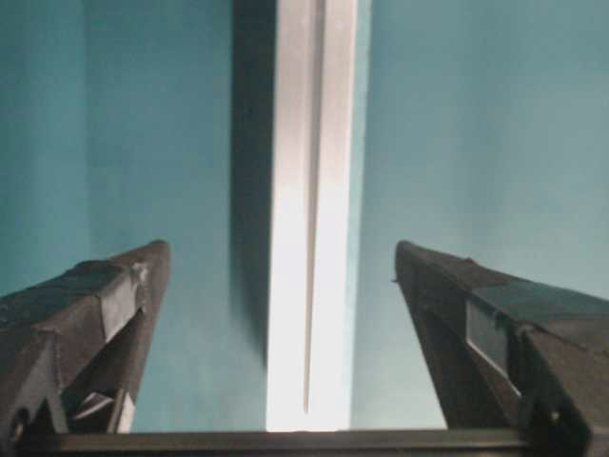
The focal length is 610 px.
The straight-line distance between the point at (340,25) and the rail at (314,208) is 7.5 centimetres.
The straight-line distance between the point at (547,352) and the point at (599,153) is 24.0 centimetres.
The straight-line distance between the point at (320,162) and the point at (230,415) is 13.9 centimetres.
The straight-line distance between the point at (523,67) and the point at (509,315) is 22.2 centimetres.
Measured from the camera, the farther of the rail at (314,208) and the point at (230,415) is the point at (230,415).
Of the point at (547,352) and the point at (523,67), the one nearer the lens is the point at (547,352).
